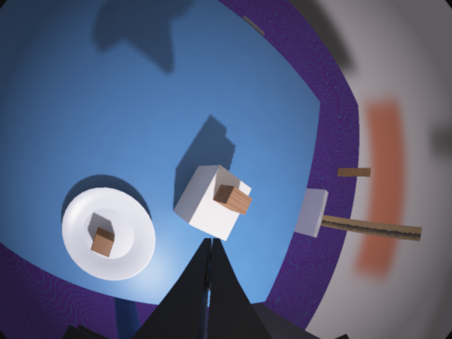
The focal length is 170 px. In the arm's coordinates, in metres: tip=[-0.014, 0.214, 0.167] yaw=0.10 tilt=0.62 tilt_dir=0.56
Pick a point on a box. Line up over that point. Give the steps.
Box: at (203, 203)
Where the gripper would land if lowered straight down: (159, 202)
Gap right in the picture ≈ 0.048 m
Gap up in the picture ≈ 0.007 m
Picture right, in the arm's axes = (cos(yaw), sin(yaw)) = (cos(0.10), sin(0.10)) = (0.995, 0.100)
Picture up, in the arm's axes = (-sin(yaw), cos(yaw)) = (-0.100, 0.995)
Move = gap right * picture right + gap up * picture up = 0.048 * (0.995, 0.100) + 0.007 * (-0.100, 0.995) = (0.047, 0.012) m
Target = tip + move = (-0.014, 0.214) + (0.047, 0.012) = (0.033, 0.226) m
Distance to move = sqrt(0.047^2 + 0.012^2) = 0.049 m
Lined up already (within 0.02 m)? 0.049 >= 0.02, so no
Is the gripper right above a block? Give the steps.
Block: at (232, 198)
Where the gripper would land if lowered straight down: (159, 202)
Gap right in the picture ≈ 0.074 m
Gap up in the picture ≈ 0.017 m
Picture right, in the arm's axes = (cos(yaw), sin(yaw)) = (cos(0.10), sin(0.10)) = (0.995, 0.100)
Picture up, in the arm's axes = (-sin(yaw), cos(yaw)) = (-0.100, 0.995)
Move = gap right * picture right + gap up * picture up = 0.074 * (0.995, 0.100) + 0.017 * (-0.100, 0.995) = (0.072, 0.024) m
Target = tip + move = (-0.014, 0.214) + (0.072, 0.024) = (0.058, 0.238) m
Distance to move = sqrt(0.072^2 + 0.024^2) = 0.076 m
Lined up (within 0.02 m)? 0.076 >= 0.02, so no
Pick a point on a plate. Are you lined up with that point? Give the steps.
Plate: at (115, 221)
Where the gripper would land if lowered straight down: (159, 202)
Gap right in the picture ≈ -0.082 m
Gap up in the picture ≈ -0.027 m
Picture right, in the arm's axes = (cos(yaw), sin(yaw)) = (cos(0.10), sin(0.10)) = (0.995, 0.100)
Picture up, in the arm's axes = (-sin(yaw), cos(yaw)) = (-0.100, 0.995)
Move = gap right * picture right + gap up * picture up = -0.082 * (0.995, 0.100) + (-0.027) * (-0.100, 0.995) = (-0.079, -0.035) m
Target = tip + move = (-0.014, 0.214) + (-0.079, -0.035) = (-0.093, 0.179) m
Distance to move = sqrt((-0.079)^2 + (-0.035)^2) = 0.086 m
Lined up (within 0.02 m)? 0.086 >= 0.02, so no
